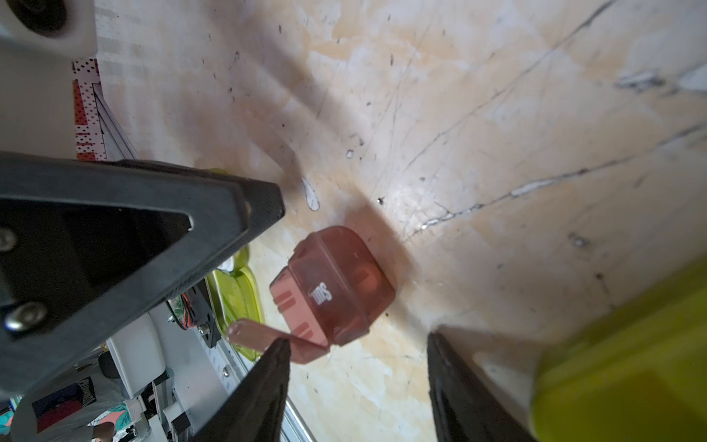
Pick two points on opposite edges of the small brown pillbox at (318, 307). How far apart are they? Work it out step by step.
Real size: about 3.9 cm
Opposite edges: (278, 274), (355, 338)
Apparent size = sqrt((355 - 278)^2 + (338 - 274)^2) = 100 px
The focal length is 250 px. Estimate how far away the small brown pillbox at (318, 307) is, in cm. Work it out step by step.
Depth = focal length * real size / apparent size = 250 * 3.9 / 100 = 9.8 cm
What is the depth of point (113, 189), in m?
0.073
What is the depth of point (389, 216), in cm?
9.7
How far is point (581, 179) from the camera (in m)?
0.061
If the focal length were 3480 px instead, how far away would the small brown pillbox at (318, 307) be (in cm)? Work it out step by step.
Depth = focal length * real size / apparent size = 3480 * 3.9 / 100 = 135.7 cm
